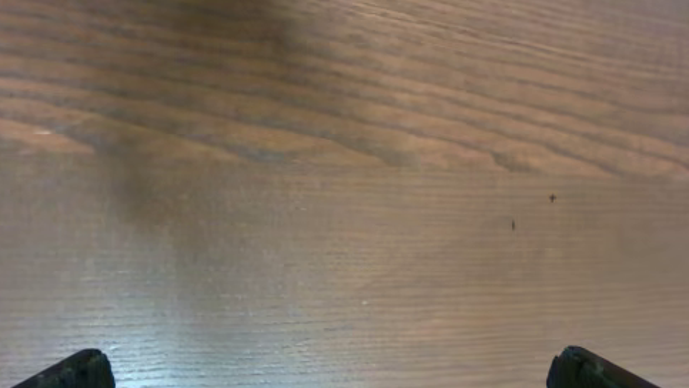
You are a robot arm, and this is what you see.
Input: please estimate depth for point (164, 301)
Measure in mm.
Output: roughly 239 millimeters
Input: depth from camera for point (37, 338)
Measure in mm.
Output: roughly 218 millimeters
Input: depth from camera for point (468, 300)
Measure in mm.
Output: roughly 300 millimeters
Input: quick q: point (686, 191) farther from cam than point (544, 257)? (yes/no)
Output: yes
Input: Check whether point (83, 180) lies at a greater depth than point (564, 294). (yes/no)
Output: no
